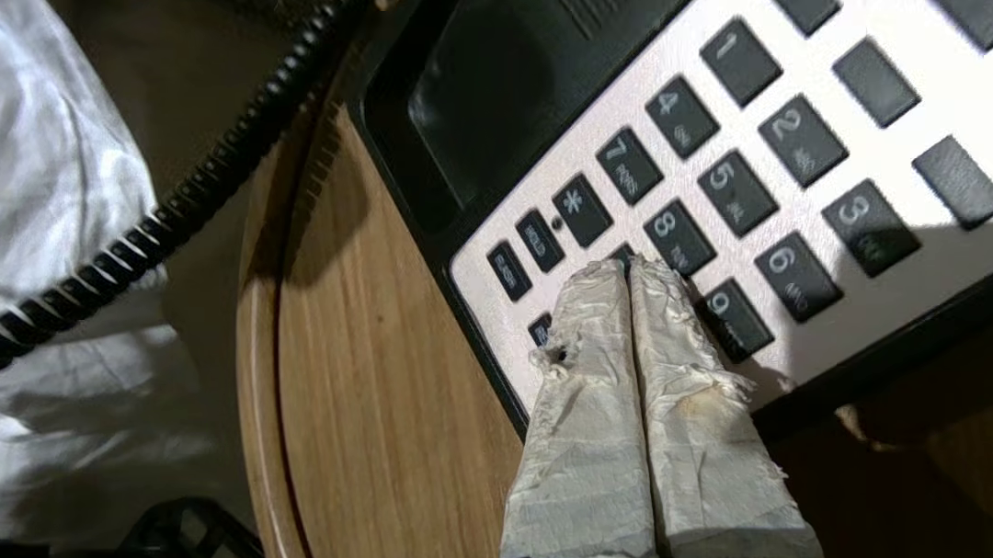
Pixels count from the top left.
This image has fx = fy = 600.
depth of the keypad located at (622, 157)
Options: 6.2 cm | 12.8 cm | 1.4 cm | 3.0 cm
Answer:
12.8 cm
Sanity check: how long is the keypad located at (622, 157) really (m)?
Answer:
0.015 m
